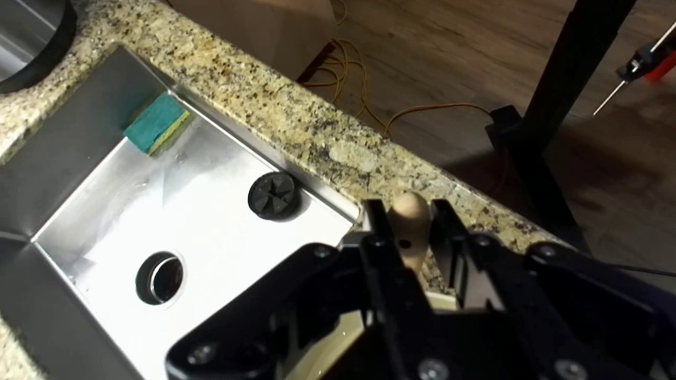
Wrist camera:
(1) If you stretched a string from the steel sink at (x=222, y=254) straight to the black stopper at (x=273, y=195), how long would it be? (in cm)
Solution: 13.4cm
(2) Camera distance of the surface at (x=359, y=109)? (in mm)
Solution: 1487mm
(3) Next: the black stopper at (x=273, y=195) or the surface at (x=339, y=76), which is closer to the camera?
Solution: the black stopper at (x=273, y=195)
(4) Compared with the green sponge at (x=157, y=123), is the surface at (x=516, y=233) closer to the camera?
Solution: yes
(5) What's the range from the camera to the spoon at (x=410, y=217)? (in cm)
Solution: 16.1cm
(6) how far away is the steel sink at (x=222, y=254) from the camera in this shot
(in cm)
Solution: 64.8cm
